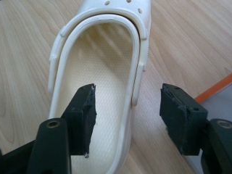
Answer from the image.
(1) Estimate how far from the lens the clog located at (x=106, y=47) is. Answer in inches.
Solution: approximately 8.1 inches
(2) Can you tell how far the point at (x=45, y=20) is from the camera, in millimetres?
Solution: approximately 266 millimetres
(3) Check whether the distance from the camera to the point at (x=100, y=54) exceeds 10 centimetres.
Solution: yes
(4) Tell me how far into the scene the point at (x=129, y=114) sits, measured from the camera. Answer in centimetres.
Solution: approximately 14.4 centimetres
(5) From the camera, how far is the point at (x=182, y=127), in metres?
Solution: approximately 0.077 metres
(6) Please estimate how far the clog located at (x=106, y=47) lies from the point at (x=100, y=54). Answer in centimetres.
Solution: approximately 1.2 centimetres
